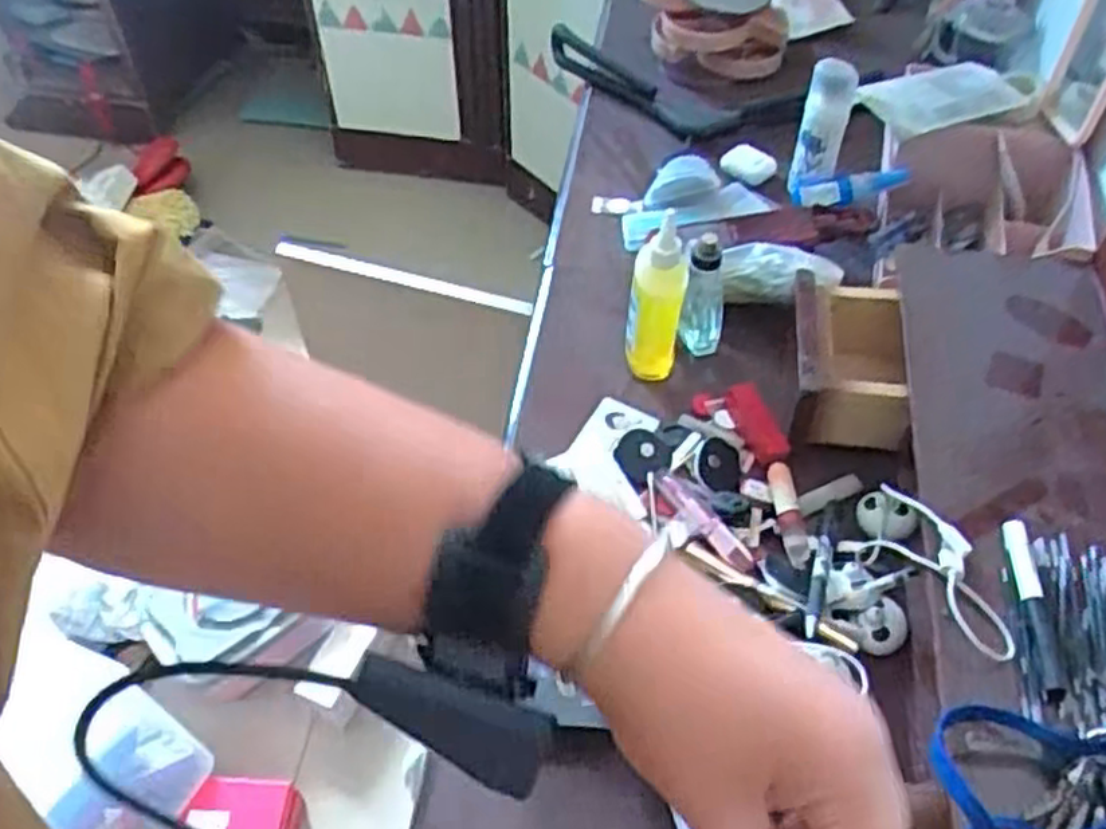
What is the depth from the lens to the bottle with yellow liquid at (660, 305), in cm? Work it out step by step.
Edges: (672, 209), (643, 381)
Physical span across the view ≈ 14.8 cm
Span in the image = √((672 − 643)² + (381 − 209)²) = 174 px
Focal length ≈ 930 px
Distance = focal length × physical span / span in the image = 930 × 14.8 / 174 = 79.1 cm
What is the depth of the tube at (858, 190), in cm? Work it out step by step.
Edges: (791, 194), (907, 182)
Physical span across the view ≈ 11.7 cm
Span in the image = √((907 − 791)² + (194 − 182)²) = 117 px
Distance = focal length × physical span / span in the image = 930 × 11.7 / 117 = 93.0 cm
